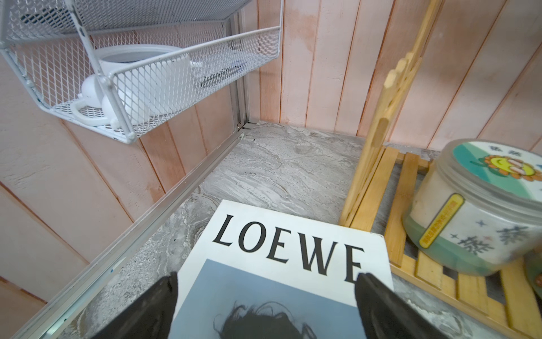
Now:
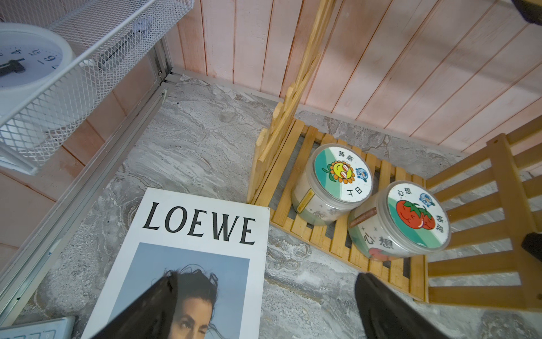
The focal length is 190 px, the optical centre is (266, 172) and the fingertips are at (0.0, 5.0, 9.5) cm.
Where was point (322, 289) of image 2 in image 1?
out of view
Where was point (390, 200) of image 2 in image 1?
out of view
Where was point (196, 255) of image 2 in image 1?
[278, 289]
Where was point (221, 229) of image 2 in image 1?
[313, 256]
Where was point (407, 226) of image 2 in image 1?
out of view
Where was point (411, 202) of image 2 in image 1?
out of view
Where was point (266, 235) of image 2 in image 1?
[389, 273]
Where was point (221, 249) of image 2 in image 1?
[317, 286]
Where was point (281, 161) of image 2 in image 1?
[376, 185]
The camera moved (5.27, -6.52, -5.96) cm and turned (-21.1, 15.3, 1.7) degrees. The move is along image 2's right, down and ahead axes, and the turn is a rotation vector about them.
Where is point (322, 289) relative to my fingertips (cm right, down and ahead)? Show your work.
Same point in image 1: out of view, so can't triangulate
Estimated depth ≈ 26.8 cm
Right of the camera ≈ 8.0 cm
Down from the camera ≈ 15.4 cm
From the fingertips = (right, down, depth) − fingertips = (8.0, 15.4, 26.8) − (0.0, 5.0, 9.5) = (8.0, 10.4, 17.3) cm
Between the fingers? no
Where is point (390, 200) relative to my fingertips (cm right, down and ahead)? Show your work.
Same point in image 1: out of view, so can't triangulate
Estimated depth ≈ 22.3 cm
Right of the camera ≈ 14.6 cm
Down from the camera ≈ 3.1 cm
From the fingertips = (right, down, depth) − fingertips = (14.6, 3.1, 22.3) − (0.0, 5.0, 9.5) = (14.6, -1.9, 12.8) cm
Between the fingers? no
